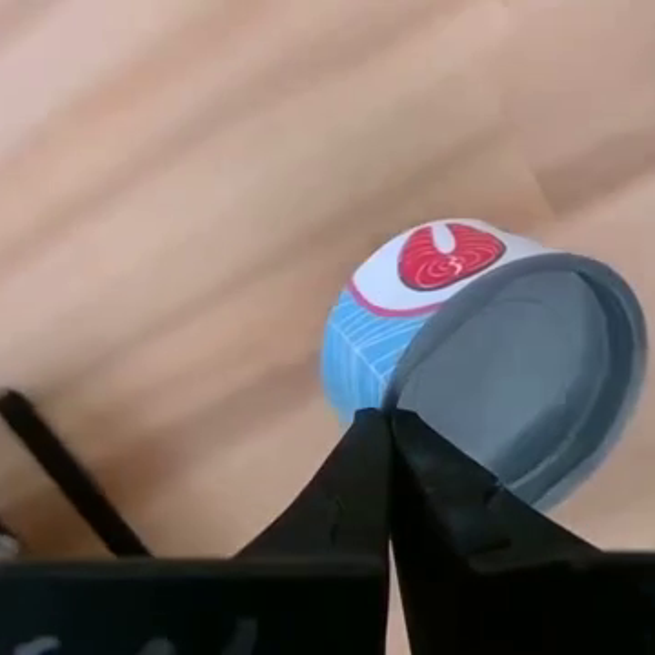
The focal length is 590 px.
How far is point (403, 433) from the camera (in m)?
0.09
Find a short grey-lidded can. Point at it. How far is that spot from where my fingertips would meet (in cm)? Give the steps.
Where the fingertips would meet: pixel (391, 431), depth ≈ 10.9 cm
Short grey-lidded can: pixel (486, 337), depth ≈ 12.7 cm
Forward = object depth - fingertip depth = 12.7 - 10.9 = 1.8 cm
Right of the fingertips ≈ 2.2 cm
Down from the fingertips ≈ -1.7 cm
Distance = √(forward² + right² + down²) = √(1.8² + 2.2² + (-1.7)²) = 3.3 cm
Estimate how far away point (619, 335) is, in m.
0.13
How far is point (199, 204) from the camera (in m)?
0.18
